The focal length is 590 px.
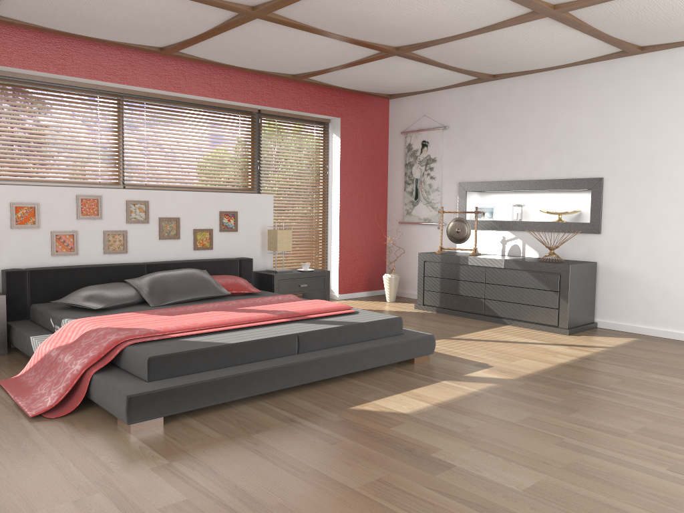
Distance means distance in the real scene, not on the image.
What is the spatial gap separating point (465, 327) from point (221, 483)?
11.5ft

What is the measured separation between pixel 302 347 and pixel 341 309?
2.37 ft

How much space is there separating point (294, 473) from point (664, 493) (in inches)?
54.9

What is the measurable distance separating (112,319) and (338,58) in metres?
2.89

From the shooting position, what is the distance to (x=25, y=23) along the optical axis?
4.31 metres

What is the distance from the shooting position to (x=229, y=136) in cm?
603

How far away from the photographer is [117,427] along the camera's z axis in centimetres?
281

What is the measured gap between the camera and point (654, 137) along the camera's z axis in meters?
5.03

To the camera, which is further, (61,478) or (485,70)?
(485,70)

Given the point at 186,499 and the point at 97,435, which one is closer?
the point at 186,499

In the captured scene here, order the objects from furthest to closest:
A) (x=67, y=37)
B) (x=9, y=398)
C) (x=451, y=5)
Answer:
(x=67, y=37), (x=451, y=5), (x=9, y=398)

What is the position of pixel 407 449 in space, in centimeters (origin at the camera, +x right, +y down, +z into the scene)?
(28, 84, 259)

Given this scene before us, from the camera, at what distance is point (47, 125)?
489cm

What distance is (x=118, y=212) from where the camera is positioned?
16.6ft

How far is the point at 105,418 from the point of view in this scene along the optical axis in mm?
2924

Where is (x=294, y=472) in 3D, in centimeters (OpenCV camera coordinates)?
(-19, 86, 235)

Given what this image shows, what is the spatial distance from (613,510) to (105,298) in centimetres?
345

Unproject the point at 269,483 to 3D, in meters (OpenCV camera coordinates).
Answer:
(-0.28, 0.86, 2.25)

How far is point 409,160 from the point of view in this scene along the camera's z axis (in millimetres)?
7062

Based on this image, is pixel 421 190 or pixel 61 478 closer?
pixel 61 478

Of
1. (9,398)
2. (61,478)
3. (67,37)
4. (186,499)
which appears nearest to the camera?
(186,499)

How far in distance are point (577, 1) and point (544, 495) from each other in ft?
9.95

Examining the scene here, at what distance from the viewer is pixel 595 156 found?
17.8 ft
